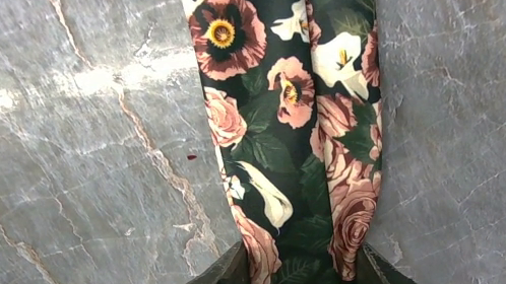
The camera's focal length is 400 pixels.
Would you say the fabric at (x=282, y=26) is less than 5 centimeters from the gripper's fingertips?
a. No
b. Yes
a
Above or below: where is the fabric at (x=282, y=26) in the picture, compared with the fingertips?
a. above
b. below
a
